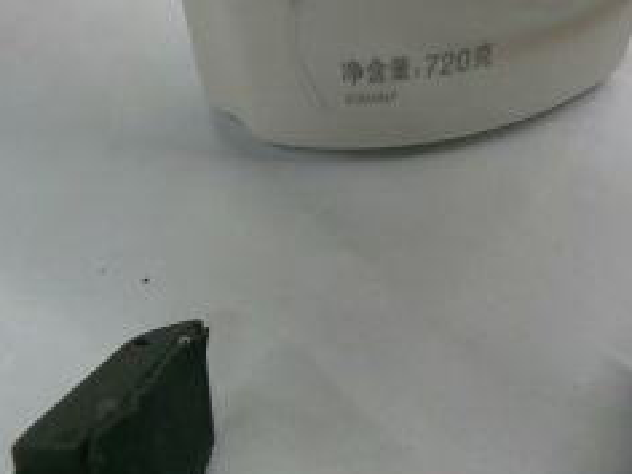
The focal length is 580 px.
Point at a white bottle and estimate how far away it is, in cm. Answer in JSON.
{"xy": [341, 73], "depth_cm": 10.8}
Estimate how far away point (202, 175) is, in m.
0.129
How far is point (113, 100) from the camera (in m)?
0.140
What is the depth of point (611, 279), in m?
0.116
